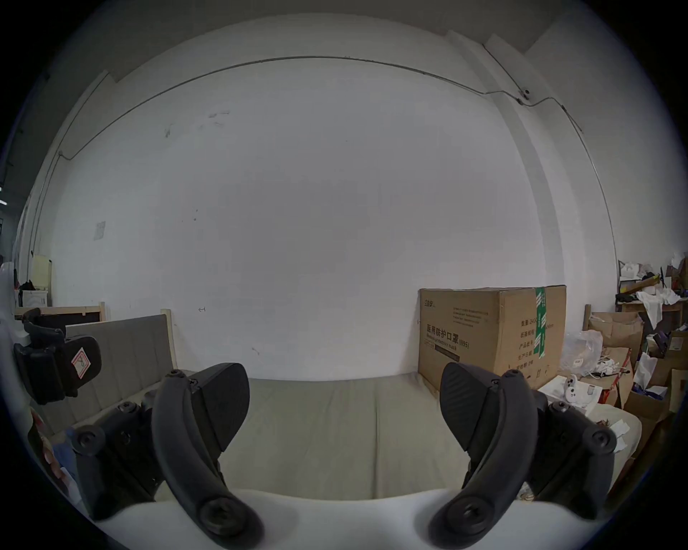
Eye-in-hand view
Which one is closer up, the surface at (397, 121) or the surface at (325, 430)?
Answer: The surface at (325, 430)
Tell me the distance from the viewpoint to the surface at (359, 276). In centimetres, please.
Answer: 108.1 cm
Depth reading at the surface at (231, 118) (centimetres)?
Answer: 105.7 cm
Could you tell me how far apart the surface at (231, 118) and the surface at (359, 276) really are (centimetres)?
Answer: 148.1 cm
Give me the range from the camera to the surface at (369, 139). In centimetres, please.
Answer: 113.4 cm
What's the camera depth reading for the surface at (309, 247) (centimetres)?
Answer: 106.3 cm
